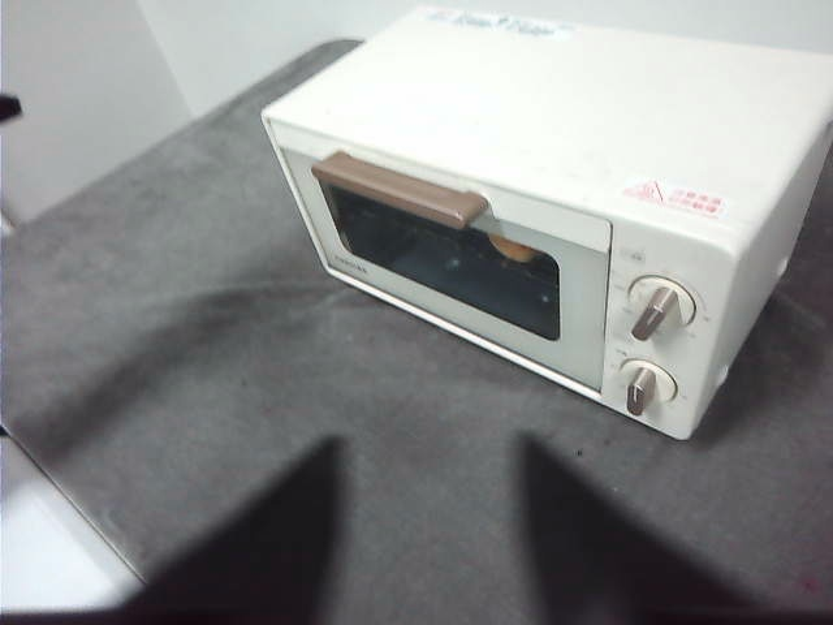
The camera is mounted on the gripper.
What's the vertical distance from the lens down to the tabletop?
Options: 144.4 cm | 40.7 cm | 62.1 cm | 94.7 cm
40.7 cm
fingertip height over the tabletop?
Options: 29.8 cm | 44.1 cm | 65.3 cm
29.8 cm
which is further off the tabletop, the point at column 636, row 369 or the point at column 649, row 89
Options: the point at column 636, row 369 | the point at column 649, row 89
the point at column 649, row 89
